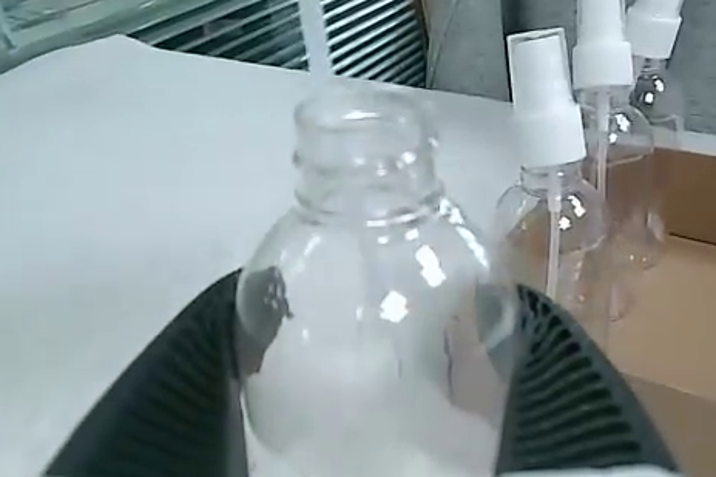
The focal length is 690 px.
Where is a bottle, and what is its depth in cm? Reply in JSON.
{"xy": [377, 329], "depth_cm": 9.9}
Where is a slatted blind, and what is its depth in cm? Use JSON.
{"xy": [178, 0], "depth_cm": 88.2}
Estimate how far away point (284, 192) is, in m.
0.446
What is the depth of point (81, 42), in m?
0.781
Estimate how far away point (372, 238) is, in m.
0.092
